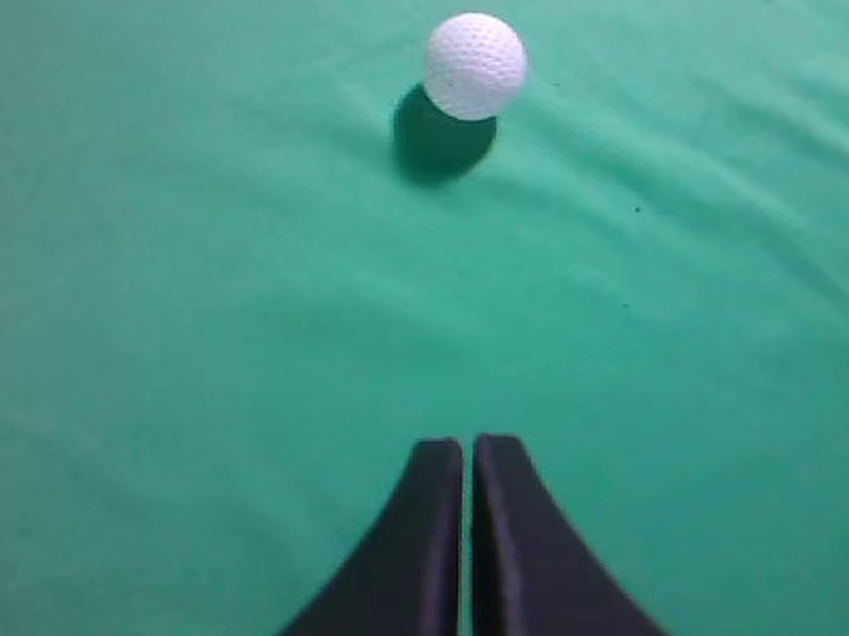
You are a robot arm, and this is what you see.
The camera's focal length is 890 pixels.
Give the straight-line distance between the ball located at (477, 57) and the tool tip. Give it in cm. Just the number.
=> 23.7
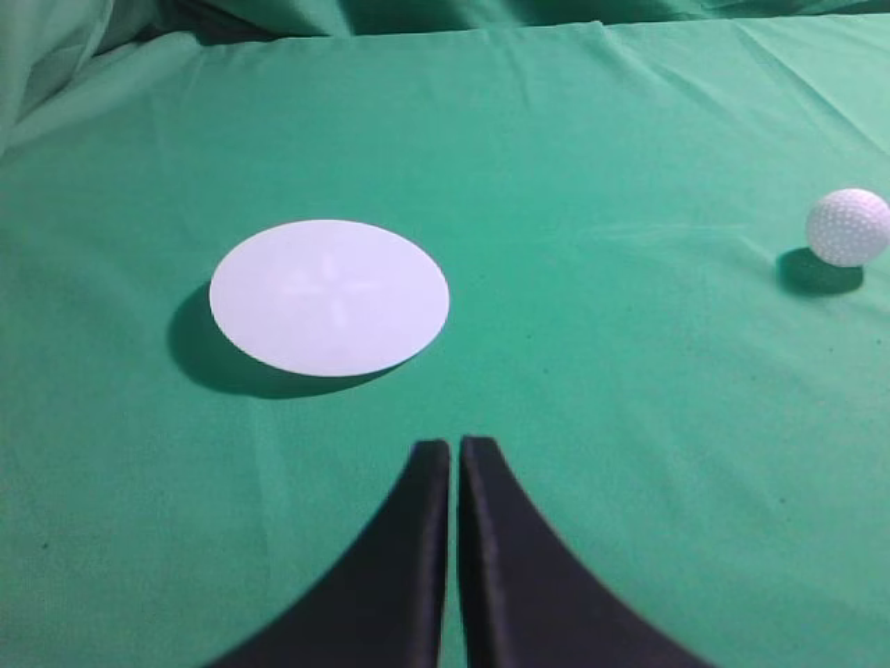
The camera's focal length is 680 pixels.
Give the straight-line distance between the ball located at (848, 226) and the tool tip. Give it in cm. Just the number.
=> 31.0
